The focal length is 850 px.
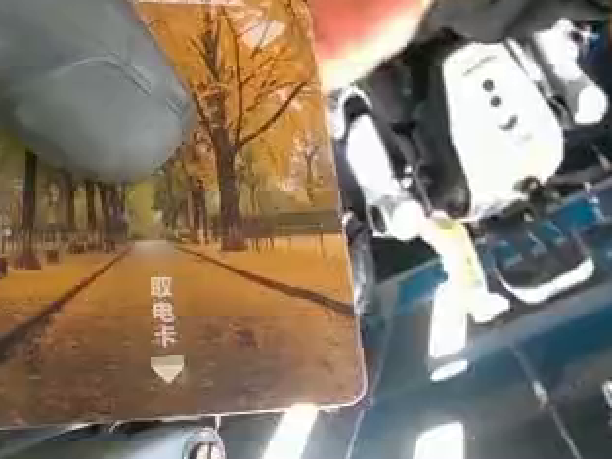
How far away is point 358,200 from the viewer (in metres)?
2.098

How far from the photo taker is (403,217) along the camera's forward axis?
208.8 cm

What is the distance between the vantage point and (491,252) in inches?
85.47

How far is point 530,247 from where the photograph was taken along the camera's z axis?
2.147 m

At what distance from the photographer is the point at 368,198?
2098 millimetres

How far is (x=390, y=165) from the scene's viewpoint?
6.786 feet
